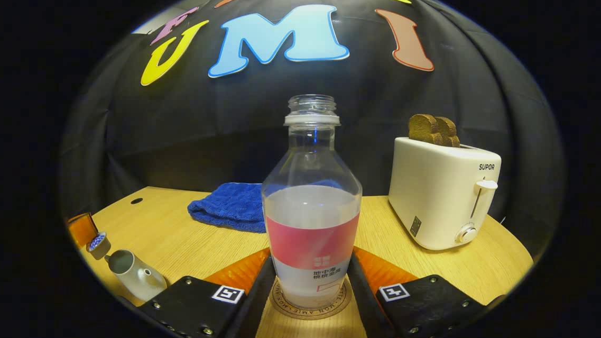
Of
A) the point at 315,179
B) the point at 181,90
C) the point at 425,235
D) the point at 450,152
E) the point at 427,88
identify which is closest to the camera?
the point at 315,179

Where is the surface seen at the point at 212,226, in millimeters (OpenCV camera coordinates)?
(-167, 119, 269)

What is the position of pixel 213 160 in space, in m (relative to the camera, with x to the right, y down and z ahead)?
(-0.228, -0.029, 0.397)

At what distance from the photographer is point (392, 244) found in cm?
19.6

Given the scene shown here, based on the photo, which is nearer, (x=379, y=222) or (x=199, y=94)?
(x=379, y=222)

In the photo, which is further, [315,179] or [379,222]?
[379,222]

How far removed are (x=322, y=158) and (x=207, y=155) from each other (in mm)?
405

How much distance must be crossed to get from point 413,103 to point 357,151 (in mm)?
203

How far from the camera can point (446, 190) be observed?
13.3 cm

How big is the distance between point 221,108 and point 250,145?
0.132 metres

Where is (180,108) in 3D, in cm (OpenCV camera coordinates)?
(-34.6, -20.0, 36.1)

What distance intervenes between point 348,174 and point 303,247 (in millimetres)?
48

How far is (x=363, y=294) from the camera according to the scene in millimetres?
65

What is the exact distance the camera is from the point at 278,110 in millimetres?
345

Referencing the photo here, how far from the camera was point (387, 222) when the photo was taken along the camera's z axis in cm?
25.5

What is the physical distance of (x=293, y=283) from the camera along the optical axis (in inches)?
3.46

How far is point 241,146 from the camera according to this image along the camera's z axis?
1.237ft

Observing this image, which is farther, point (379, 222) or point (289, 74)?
point (289, 74)

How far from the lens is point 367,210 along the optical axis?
313mm

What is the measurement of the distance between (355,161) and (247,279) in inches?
13.28

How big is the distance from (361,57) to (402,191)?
34.6 centimetres

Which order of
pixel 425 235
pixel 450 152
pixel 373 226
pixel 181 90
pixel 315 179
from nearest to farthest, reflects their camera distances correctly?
pixel 315 179
pixel 450 152
pixel 425 235
pixel 373 226
pixel 181 90

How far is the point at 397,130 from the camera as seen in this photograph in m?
0.331
